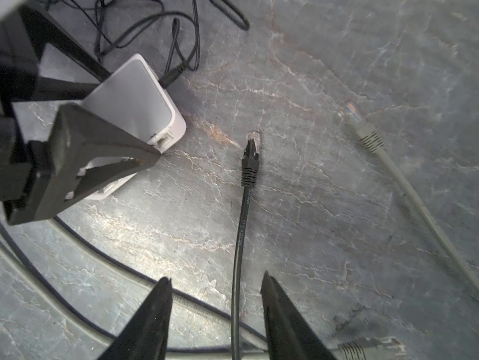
Moving a pointer rightward across the image, is the plug at 251,152 reached after the switch at 137,103?

yes

If a finger tracing straight across the picture must touch the switch at 137,103 before the plug at 251,152, does it start from the right or left?

left

To move the port at 164,142 toward the middle of the image, do I slide it left or right?

right

